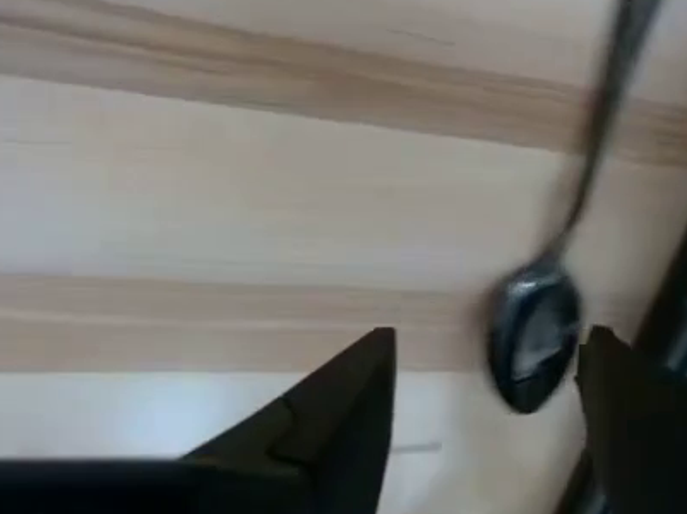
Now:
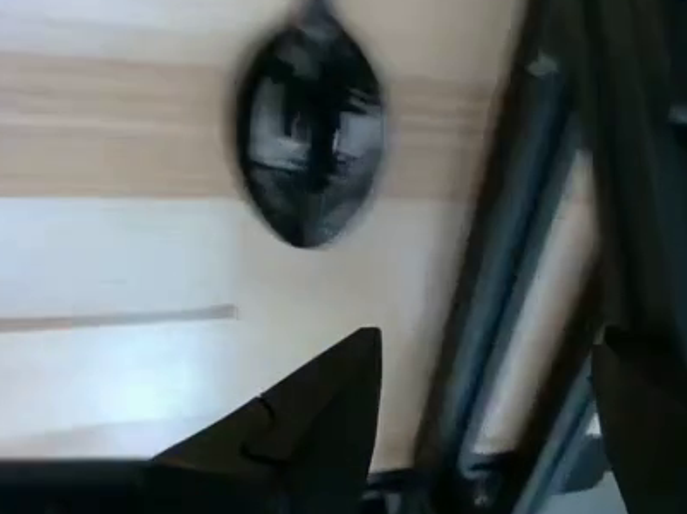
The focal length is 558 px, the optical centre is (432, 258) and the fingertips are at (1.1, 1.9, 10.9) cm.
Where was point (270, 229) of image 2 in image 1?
[497, 397]
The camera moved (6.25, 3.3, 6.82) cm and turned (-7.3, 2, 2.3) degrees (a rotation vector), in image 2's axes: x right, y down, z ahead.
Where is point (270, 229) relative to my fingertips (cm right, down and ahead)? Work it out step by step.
Match in image 1: (497, 397)
Lens distortion: small
With the camera's turn undone = (497, 397) rotated by (7.3, -2, -2.3) degrees = (480, 321)
Parallax in x = 480 − 270 = 210 px
Pixels from centre = 480 − 432 = 48 px
Depth = (focal length × move right − pixels from centre × move ahead) / parallax = (558 × 6.25 − 48 × 6.82) / 210 = (3487.5 − 327.36) / 210 = 3160.14 / 210 = 15.0 cm
Right of the camera = (x − centre x) × depth / focal length = (270 − 432) × 15.0 / 558 = -4.4 cm
Down from the camera = (y − centre y) × depth / focal length = (229 − 258) × 15.0 / 558 = -0.8 cm
Offset = (right, down, depth) − fingertips = (-4.4, -0.8, 15.0) − (1.1, 1.9, 10.9) = (-5.5, -2.7, 4.1) cm
Would closing now pinch that exact spot? no
